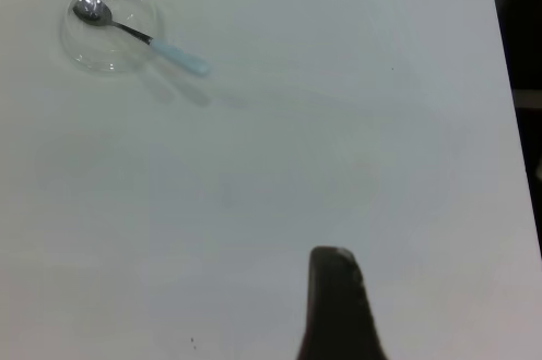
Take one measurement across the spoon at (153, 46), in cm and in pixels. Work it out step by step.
True size ~ 12.3 cm
Edge pixels: (78, 2), (202, 76)
Apparent size = sqrt((202 - 78)**2 + (76 - 2)**2) = 144 px
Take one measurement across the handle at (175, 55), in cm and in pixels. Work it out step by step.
True size ~ 5.4 cm
Edge pixels: (150, 43), (207, 71)
Apparent size = sqrt((207 - 150)**2 + (71 - 43)**2) = 64 px
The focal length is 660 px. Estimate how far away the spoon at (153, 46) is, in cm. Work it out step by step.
Depth = focal length * true size / apparent size = 660 * 12.3 / 144 = 56.4 cm
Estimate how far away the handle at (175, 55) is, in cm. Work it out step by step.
Depth = focal length * true size / apparent size = 660 * 5.4 / 64 = 55.7 cm
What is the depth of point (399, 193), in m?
0.511
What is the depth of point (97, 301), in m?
0.449
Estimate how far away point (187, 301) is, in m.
0.455
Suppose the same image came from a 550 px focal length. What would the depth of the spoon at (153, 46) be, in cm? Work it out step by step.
Depth = focal length * true size / apparent size = 550 * 12.3 / 144 = 47.0 cm
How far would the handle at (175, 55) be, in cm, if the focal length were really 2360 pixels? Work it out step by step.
Depth = focal length * true size / apparent size = 2360 * 5.4 / 64 = 199.1 cm
